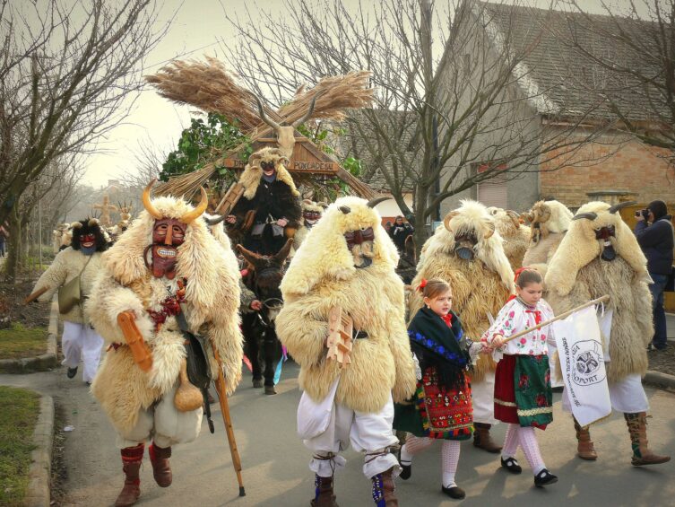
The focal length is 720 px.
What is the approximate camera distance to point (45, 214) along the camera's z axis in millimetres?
37406

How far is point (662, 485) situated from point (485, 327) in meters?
1.80

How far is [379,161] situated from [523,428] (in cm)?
805

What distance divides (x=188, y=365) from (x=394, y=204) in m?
31.1

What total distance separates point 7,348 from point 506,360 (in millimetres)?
8247

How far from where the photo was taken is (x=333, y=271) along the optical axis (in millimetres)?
5090

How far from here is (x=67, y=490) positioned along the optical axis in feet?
18.1

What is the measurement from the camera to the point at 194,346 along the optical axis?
538cm

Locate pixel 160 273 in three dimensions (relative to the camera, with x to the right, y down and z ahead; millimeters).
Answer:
(-1307, 145, 5320)

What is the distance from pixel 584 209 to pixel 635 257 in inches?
25.1

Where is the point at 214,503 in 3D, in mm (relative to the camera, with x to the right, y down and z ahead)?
(-886, 1805, 5215)

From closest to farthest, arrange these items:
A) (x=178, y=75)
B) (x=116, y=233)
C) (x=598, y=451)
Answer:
(x=598, y=451)
(x=178, y=75)
(x=116, y=233)

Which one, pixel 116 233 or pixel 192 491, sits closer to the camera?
pixel 192 491

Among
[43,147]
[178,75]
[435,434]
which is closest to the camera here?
[435,434]

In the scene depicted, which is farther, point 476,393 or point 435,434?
point 476,393

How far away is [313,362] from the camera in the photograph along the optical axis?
4930 millimetres

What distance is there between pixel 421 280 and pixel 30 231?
101ft

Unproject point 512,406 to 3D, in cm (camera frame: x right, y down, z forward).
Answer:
(131, 115, 543)

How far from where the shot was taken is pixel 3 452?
576cm

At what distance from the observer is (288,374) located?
9789 millimetres

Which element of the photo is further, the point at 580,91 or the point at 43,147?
the point at 580,91

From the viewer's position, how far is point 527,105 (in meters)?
18.1

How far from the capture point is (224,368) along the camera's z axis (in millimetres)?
5555
